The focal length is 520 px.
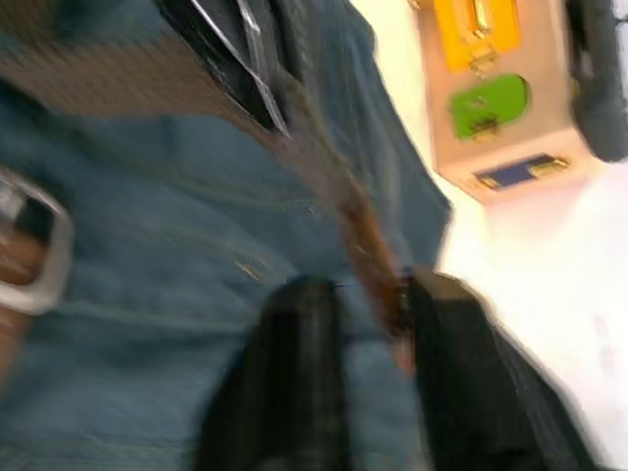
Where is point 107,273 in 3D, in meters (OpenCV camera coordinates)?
(-0.086, 0.016, 0.217)

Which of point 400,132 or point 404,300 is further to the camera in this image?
point 400,132

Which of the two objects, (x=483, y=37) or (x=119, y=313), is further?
(x=483, y=37)

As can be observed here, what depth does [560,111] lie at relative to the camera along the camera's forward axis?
0.47m

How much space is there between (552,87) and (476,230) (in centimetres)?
20.4

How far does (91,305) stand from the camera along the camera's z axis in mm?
207

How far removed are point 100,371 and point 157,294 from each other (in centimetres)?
4.2

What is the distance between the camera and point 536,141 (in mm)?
485

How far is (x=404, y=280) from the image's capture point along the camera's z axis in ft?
0.30

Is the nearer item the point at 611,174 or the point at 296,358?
the point at 296,358

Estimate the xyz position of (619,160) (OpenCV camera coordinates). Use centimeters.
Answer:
(28.8, -7.1, 48.0)

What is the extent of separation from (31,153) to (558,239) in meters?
0.57

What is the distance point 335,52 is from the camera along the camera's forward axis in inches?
15.01

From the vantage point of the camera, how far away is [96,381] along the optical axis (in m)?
0.20

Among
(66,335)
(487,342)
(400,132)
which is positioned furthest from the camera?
(400,132)

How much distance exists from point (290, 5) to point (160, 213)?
6.13 inches

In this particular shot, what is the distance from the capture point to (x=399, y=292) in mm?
93

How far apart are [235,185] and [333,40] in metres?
0.16

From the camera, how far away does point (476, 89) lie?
52.8cm

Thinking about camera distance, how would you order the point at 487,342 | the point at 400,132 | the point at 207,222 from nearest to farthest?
the point at 487,342, the point at 207,222, the point at 400,132

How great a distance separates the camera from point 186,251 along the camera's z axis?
0.832 ft

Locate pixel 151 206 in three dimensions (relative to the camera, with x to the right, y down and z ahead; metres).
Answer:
(-0.075, -0.013, 0.243)

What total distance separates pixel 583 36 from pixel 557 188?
19.3cm
